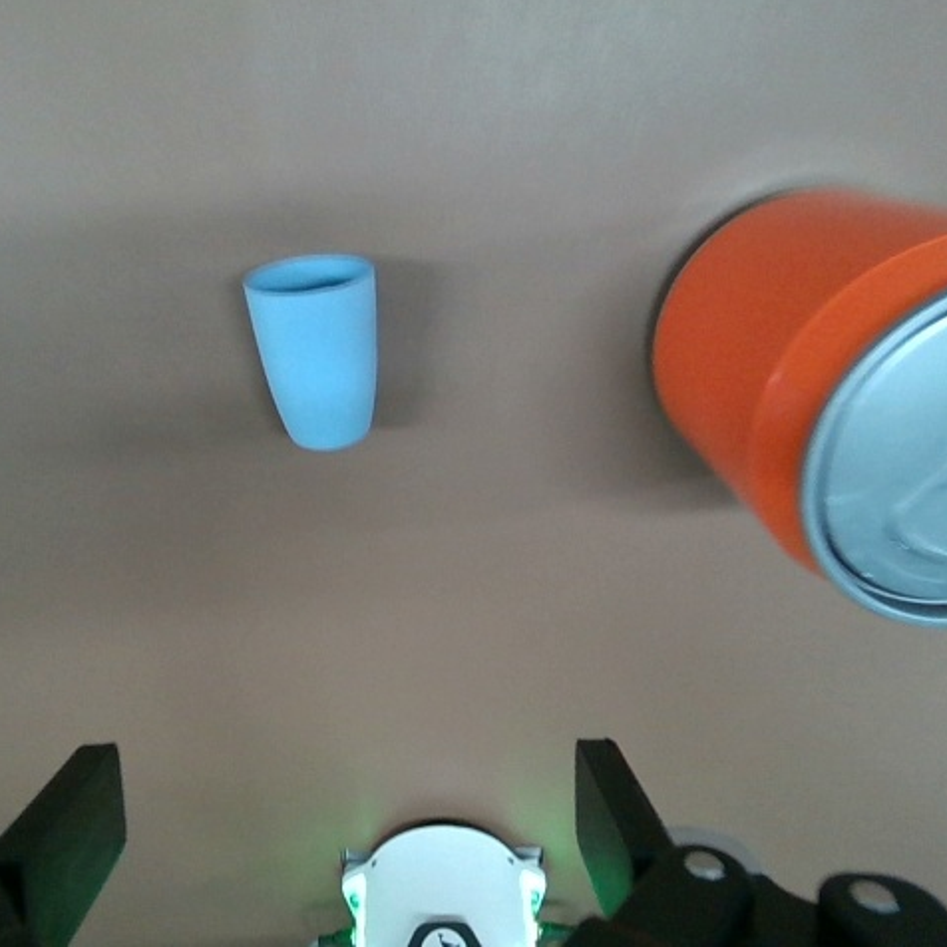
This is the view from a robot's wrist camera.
how wide would u say the light-blue cup at (313,305) is
A: 6.9 cm B: 12.0 cm
A

So how far away from us is the light-blue cup at (313,305) in this picture?
A: 90.4 cm B: 43.0 cm C: 9.7 cm D: 20.4 cm
B

Give the true size of the light-blue cup at (313,305) along its longest axis.
A: 12.3 cm B: 26.5 cm
A

